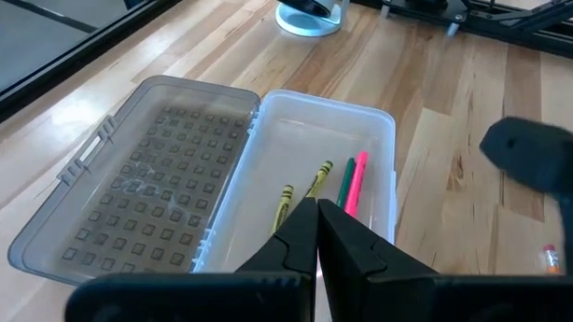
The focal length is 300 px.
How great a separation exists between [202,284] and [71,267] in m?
0.265

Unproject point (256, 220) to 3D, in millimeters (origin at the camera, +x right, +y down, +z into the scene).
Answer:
(-26, 52, 264)

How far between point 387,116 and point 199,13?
354 mm

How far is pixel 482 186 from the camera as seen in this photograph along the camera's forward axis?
29.2cm

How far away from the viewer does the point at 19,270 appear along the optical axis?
239 millimetres

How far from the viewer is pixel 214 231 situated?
8.79 inches

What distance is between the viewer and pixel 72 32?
1.930 metres

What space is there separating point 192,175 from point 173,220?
48mm

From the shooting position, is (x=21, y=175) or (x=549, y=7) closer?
(x=21, y=175)

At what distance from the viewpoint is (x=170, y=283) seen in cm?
3.5

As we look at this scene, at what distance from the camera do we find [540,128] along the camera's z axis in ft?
0.525

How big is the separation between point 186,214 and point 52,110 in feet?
0.720

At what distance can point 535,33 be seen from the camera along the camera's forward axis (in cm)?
43.3

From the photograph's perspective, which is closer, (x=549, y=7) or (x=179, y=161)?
(x=179, y=161)

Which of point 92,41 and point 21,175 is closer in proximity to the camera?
point 21,175

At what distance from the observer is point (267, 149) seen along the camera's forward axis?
0.310 metres

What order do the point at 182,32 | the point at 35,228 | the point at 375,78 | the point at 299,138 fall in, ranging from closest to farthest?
the point at 35,228 < the point at 299,138 < the point at 375,78 < the point at 182,32

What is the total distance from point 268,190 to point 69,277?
16.9cm

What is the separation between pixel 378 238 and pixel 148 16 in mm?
516

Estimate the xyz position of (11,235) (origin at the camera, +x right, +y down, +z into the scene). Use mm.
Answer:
(-230, 63, 255)

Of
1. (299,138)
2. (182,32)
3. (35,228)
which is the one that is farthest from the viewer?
(182,32)

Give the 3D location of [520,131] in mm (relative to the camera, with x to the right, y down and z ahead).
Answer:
(133, -17, 167)

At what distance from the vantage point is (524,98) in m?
0.372
